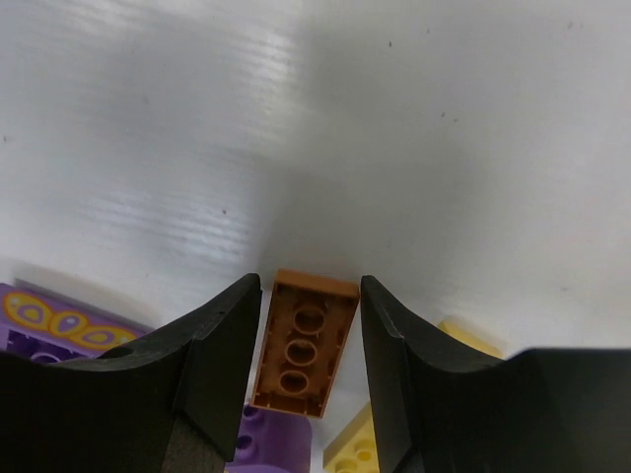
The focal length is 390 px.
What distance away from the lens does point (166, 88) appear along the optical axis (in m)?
0.126

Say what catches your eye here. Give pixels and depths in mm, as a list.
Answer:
- brown lego (307,345): 156 mm

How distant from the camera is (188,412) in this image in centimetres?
7.3

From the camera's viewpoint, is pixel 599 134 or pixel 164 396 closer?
pixel 164 396

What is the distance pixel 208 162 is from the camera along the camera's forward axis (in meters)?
0.135

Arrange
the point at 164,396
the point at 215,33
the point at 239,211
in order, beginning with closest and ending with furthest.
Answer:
the point at 164,396, the point at 215,33, the point at 239,211

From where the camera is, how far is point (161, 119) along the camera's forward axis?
0.426ft

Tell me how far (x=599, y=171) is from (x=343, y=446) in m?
0.158

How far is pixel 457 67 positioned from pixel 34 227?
0.163m

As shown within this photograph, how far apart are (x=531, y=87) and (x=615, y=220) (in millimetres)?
61

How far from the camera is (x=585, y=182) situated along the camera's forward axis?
0.447ft

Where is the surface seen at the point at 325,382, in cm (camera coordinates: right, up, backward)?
(0.1, -6.2, -16.0)

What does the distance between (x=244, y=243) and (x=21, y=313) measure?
3.40 inches

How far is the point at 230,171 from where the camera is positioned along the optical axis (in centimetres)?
13.6

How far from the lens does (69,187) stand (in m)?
0.139

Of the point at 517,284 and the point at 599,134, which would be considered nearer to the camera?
the point at 599,134

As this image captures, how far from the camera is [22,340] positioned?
14.1 cm

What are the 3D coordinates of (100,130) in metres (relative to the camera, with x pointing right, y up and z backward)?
(-0.077, 0.035, -0.131)
